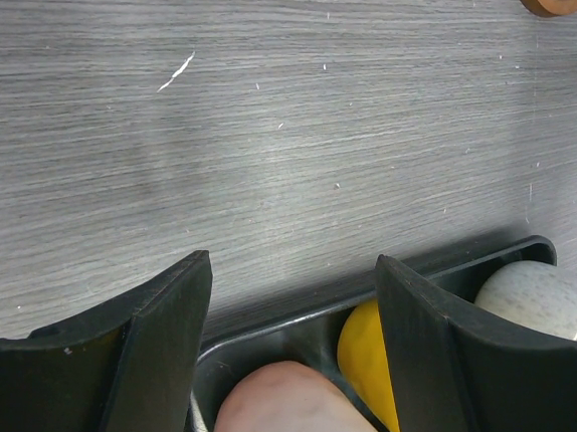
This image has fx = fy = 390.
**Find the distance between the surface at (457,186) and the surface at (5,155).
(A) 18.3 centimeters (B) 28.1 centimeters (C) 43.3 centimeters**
(B)

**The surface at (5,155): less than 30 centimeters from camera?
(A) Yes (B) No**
(A)

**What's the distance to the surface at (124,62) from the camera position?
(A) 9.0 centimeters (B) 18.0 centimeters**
(B)

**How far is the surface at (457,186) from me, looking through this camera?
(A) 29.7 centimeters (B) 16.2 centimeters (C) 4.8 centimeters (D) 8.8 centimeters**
(A)

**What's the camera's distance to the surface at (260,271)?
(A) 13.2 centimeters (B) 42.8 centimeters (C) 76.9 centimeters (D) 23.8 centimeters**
(D)

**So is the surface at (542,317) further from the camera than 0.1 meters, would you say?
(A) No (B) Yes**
(B)

